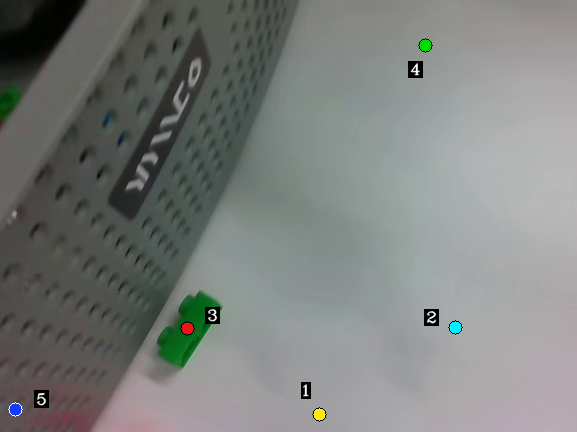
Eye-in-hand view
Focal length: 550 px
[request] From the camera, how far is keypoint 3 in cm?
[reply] Approximately 23.1 cm
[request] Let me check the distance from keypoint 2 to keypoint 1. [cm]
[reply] Approximately 7.0 cm
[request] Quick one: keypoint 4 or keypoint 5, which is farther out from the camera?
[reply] Keypoint 4
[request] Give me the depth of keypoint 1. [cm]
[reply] Approximately 23.1 cm
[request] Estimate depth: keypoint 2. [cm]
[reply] Approximately 24.1 cm
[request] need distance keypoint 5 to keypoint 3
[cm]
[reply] Approximately 9.0 cm
